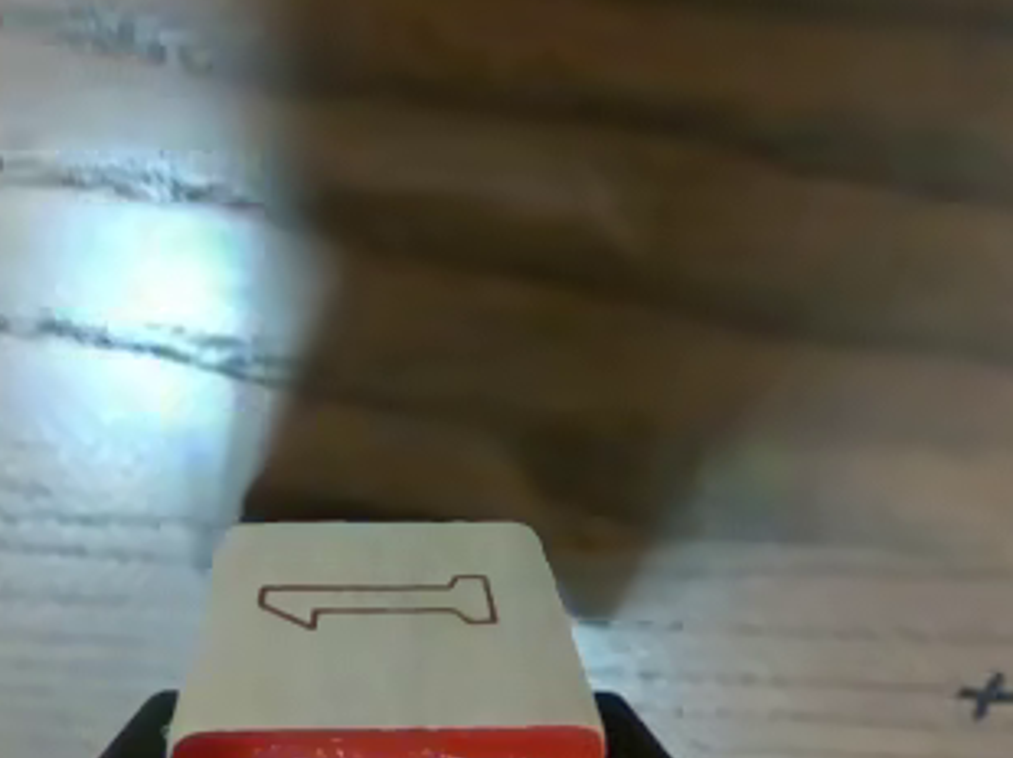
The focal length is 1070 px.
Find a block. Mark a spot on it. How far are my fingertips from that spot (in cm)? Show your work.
Where the fingertips would meet: at (366, 748), depth ≈ 9.5 cm
Block: at (387, 720), depth ≈ 7.7 cm
Forward = object depth - fingertip depth = 7.7 - 9.5 = -1.8 cm
Right of the fingertips ≈ 0.2 cm
Down from the fingertips ≈ -0.9 cm
Distance = √(forward² + right² + down²) = √((-1.8)² + 0.2² + (-0.9)²) = 2.0 cm
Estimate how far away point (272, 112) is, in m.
0.082
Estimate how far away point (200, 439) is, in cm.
9.7
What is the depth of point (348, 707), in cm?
7.8
